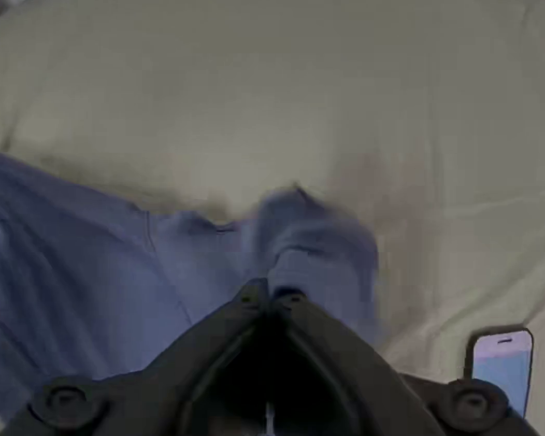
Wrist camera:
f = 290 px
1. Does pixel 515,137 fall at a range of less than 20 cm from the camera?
no
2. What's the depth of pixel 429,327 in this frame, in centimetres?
About 22.4 cm.
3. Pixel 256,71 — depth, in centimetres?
34.4 cm.
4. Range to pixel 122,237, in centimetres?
The camera is 26.6 cm from pixel 122,237.
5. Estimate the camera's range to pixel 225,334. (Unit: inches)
Depth: 3.2 in.
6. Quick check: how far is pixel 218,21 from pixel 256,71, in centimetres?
roughly 16.4 cm
